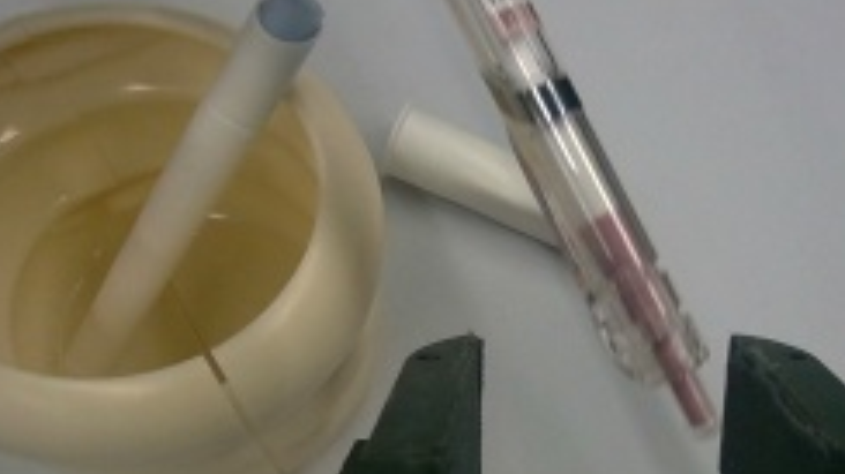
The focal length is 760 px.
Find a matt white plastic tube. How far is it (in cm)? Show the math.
Pixel: (441, 157)
Edge pixels: (466, 205), (491, 148)
Apparent span = sqrt((491 - 466)**2 + (205 - 148)**2) = 62 px
Real span ~ 2.1 cm
Depth = focal length * real span / apparent span = 760 * 2.1 / 62 = 25.7 cm
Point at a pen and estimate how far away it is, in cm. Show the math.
Pixel: (645, 326)
Edge pixels: (537, 198), (608, 163)
Apparent span = sqrt((608 - 537)**2 + (198 - 163)**2) = 79 px
Real span ~ 1.3 cm
Depth = focal length * real span / apparent span = 760 * 1.3 / 79 = 12.5 cm
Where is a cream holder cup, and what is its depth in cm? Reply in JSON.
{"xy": [15, 143], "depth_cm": 17.5}
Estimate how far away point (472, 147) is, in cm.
25.2
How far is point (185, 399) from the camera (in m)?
0.14
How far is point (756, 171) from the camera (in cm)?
30.0
